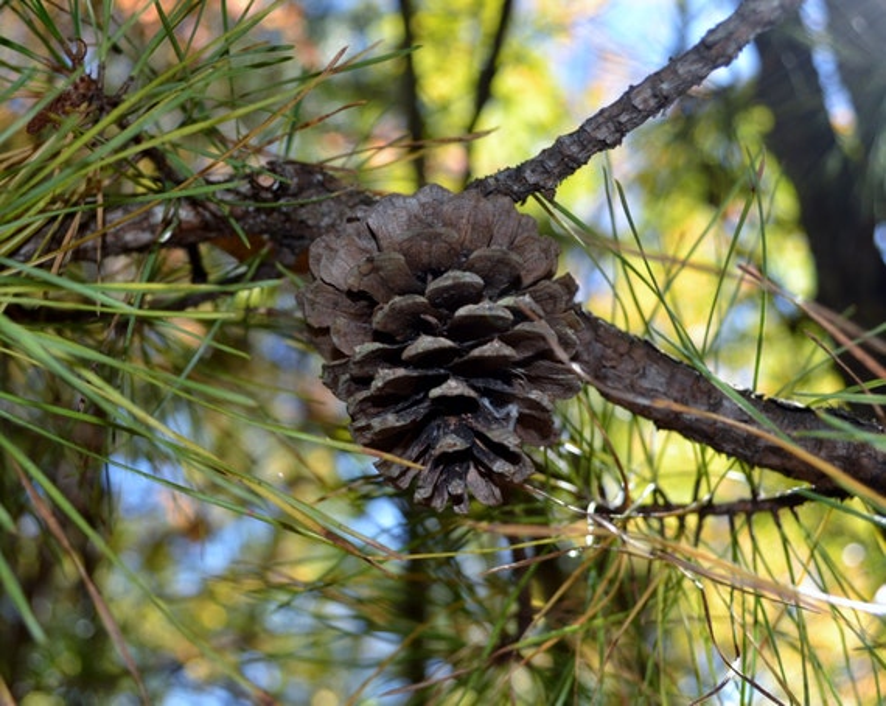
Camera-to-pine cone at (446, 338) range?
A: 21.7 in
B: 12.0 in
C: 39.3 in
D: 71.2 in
B

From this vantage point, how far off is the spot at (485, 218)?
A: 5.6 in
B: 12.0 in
B

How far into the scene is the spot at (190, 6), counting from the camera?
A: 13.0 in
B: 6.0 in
A

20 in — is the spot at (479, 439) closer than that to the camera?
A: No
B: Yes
B

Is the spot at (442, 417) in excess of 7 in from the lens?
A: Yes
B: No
A

